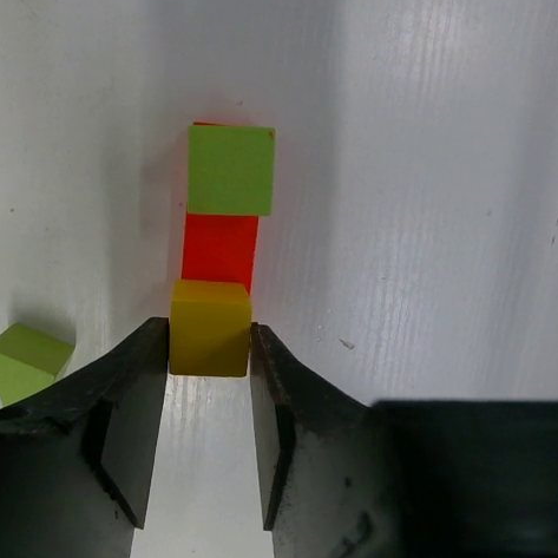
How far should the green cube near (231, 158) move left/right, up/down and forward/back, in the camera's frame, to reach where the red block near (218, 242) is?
Left 0.2 in, down 0.8 in, forward 1.2 in

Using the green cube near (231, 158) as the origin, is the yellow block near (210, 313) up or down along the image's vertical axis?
Down

